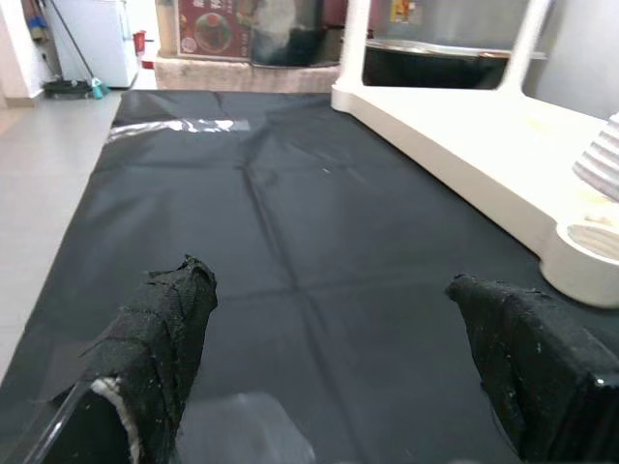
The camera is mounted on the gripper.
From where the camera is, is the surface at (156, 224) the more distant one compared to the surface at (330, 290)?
yes
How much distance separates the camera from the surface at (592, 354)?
around 6.3cm
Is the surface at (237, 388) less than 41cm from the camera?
yes
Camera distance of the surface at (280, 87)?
around 107.4cm
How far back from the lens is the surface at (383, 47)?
around 81.2cm
